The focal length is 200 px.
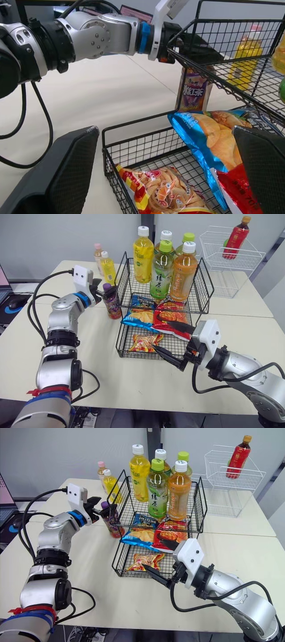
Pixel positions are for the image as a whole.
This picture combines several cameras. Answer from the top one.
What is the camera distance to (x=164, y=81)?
1.829 feet

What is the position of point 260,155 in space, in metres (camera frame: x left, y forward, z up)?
(-0.048, 0.077, -0.019)

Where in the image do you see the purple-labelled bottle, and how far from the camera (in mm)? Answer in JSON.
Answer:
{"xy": [193, 89], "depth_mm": 341}

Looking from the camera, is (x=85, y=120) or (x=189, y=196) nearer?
(x=189, y=196)

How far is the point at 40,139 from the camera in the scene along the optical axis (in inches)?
13.53

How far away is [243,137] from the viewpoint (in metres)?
0.09

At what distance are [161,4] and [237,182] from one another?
0.847 feet

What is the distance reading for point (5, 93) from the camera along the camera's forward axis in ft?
0.72

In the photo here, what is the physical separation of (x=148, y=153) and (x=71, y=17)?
0.22 metres

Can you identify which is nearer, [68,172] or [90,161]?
[68,172]

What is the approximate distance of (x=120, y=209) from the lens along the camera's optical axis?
24.8cm

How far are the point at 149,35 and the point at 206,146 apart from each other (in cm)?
18.5

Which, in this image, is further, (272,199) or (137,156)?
(137,156)

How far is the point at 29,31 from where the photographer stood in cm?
24.1

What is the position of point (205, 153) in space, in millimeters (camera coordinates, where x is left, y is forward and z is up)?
(-80, 245, -58)

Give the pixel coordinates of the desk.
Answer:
(100, 97)

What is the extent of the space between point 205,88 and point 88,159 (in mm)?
292

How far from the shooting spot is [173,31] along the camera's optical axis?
319 millimetres

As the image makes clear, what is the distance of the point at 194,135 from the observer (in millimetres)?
261

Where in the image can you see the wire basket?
[135, 123]
